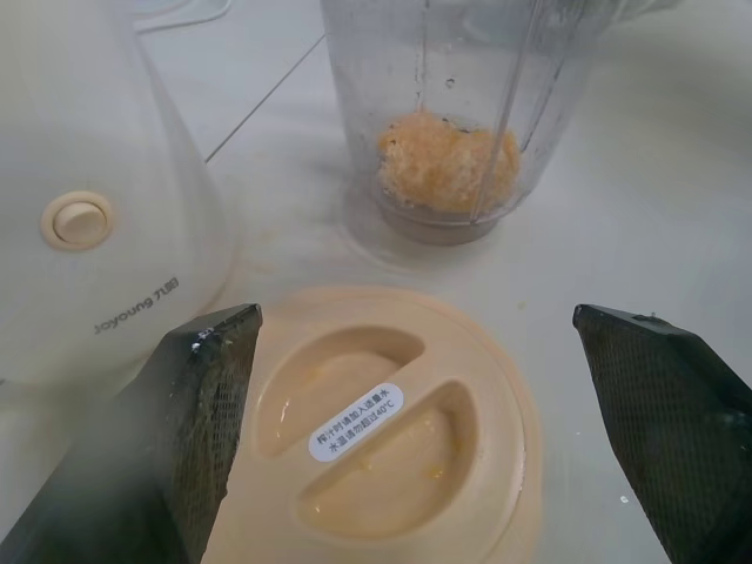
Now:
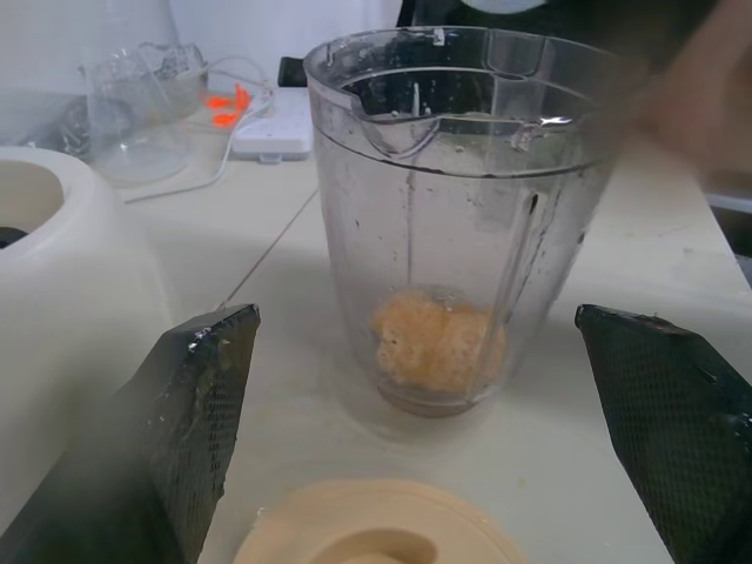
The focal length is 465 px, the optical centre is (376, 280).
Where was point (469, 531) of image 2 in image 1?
[460, 335]
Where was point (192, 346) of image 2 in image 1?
on the gripper
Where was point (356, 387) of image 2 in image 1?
[362, 214]
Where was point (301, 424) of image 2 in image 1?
[304, 245]
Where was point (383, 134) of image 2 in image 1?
out of view
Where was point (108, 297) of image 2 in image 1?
[80, 55]
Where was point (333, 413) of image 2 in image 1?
[336, 236]
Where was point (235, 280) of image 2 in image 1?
[244, 112]
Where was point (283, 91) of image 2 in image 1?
out of view
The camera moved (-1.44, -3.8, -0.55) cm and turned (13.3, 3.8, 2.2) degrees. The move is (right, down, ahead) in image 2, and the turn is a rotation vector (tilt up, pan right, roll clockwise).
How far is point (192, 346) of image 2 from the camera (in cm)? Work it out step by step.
Match in image 1: it moves with the camera, so can't triangulate
Estimated depth ≈ 6.7 cm
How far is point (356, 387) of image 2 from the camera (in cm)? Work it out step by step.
Match in image 1: (362, 214)
Lens distortion: small
Without the rotation = (362, 214) rotated by (-13.3, -3.8, -2.2) degrees = (331, 324)
Parallax in y = 324 - 387 = -63 px
Pixels from centre = 324 - 280 = 44 px
Depth = (focal length * move down - pixels from centre * move ahead) / parallax = (465 * (-3.8) - 44 * (-0.55)) / (-63) = (-1767 - (-24.2)) / (-63) = -1742.8 / (-63) = 27.7 cm
